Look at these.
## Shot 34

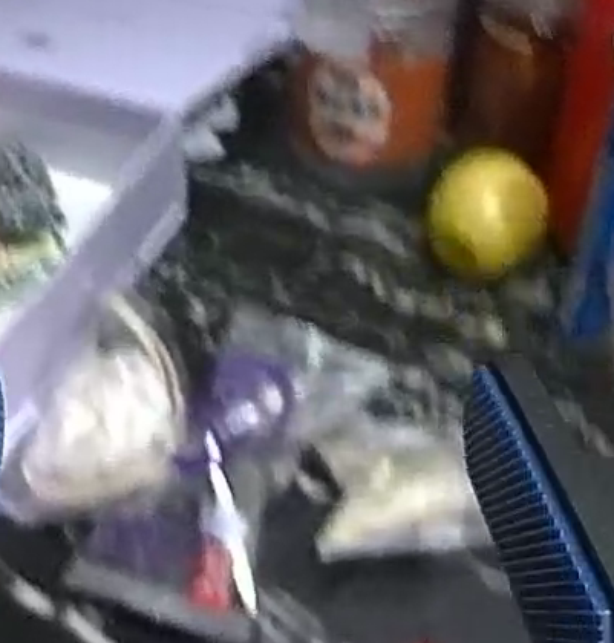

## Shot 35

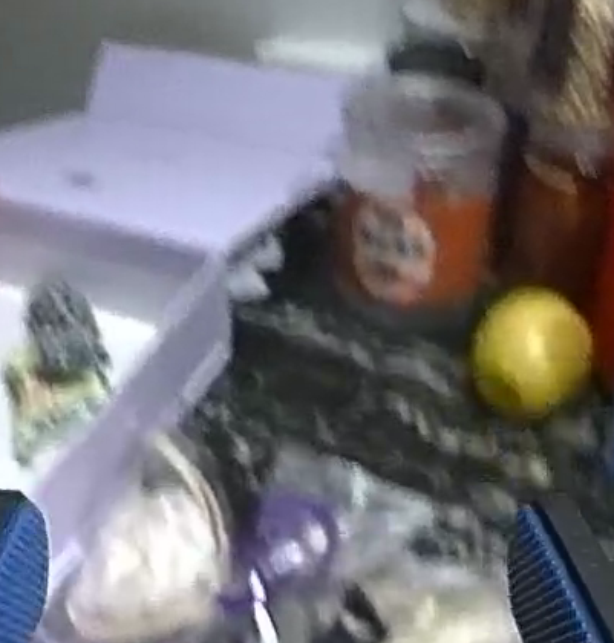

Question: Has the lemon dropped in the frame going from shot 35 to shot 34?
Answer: no

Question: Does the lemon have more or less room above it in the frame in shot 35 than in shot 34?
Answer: more

